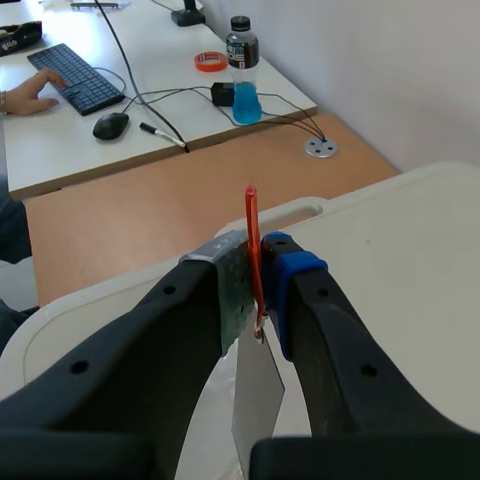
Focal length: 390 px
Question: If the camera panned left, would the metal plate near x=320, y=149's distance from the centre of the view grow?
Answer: yes

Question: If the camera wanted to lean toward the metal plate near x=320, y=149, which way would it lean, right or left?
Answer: right

